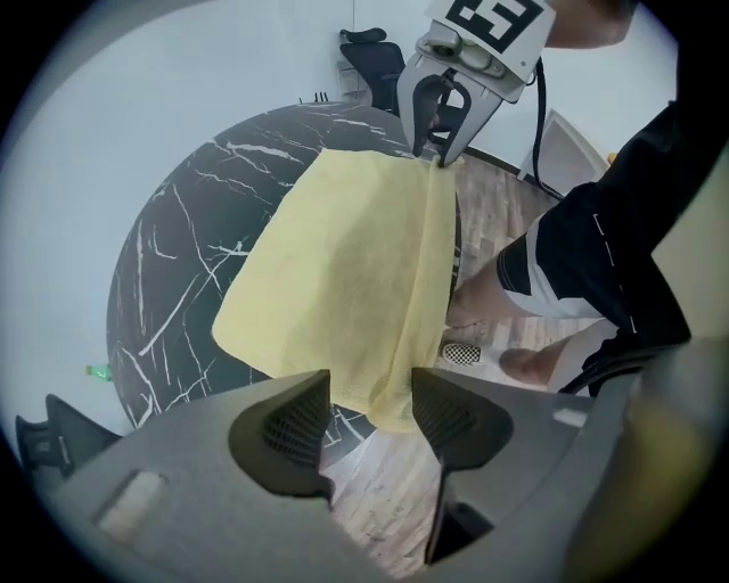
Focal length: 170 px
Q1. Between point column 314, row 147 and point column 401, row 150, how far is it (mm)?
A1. approx 131 millimeters

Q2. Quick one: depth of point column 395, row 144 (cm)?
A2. It's roughly 20.9 centimeters from the lens.

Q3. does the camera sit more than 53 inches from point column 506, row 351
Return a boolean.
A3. False

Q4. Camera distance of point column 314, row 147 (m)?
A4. About 0.215 meters.

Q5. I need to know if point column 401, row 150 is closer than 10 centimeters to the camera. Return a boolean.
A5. False

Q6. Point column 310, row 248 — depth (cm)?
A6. Close to 15.3 centimeters.

